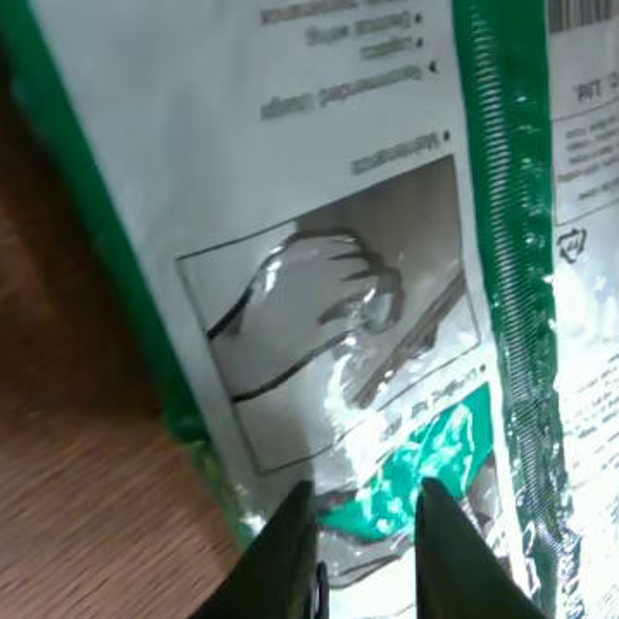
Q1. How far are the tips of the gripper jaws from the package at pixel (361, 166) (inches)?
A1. 2.3

